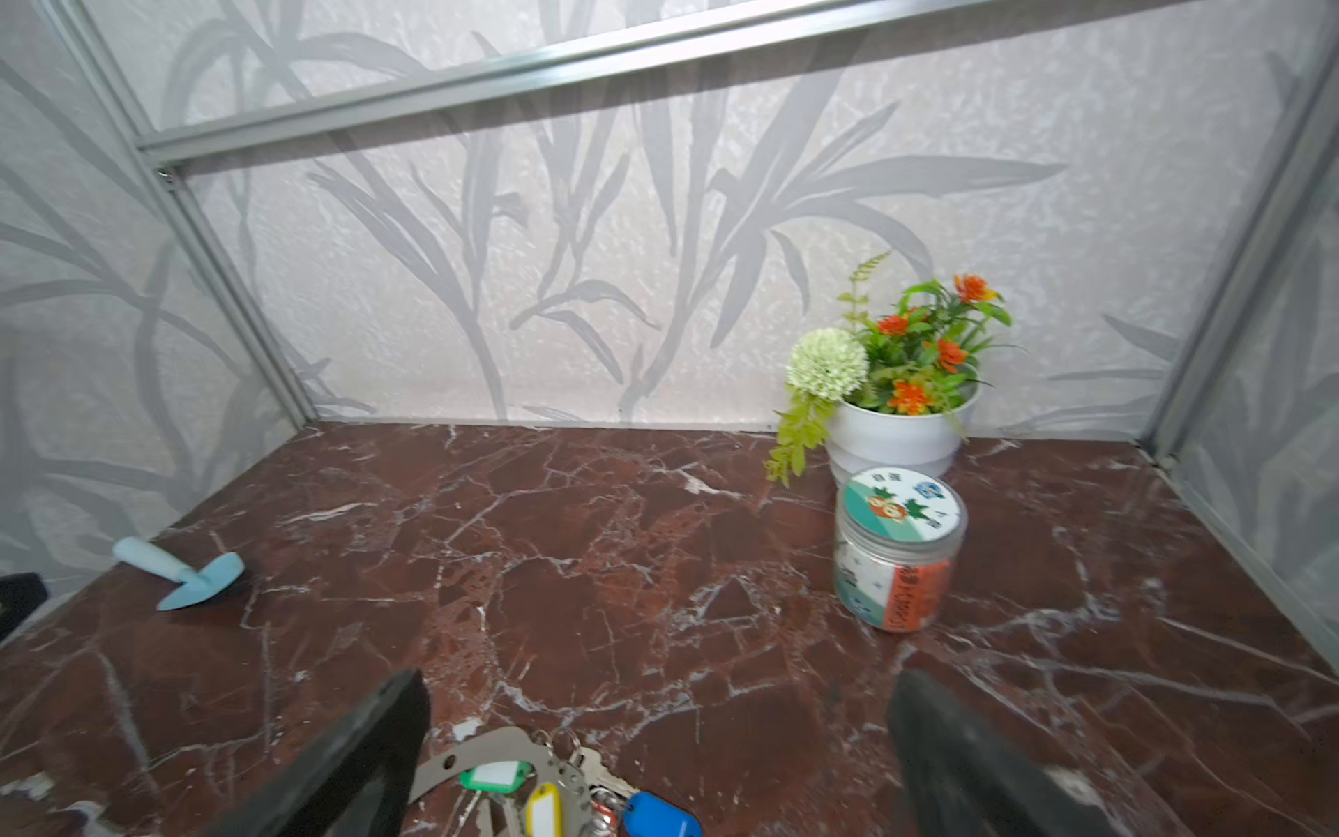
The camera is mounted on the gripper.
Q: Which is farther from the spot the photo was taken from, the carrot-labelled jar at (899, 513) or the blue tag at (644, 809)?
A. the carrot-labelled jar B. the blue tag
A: A
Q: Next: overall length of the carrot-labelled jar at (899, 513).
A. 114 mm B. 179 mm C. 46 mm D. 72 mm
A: A
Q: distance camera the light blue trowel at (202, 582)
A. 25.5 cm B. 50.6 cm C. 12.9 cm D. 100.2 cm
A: B
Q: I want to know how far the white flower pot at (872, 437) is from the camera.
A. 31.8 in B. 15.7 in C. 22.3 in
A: B
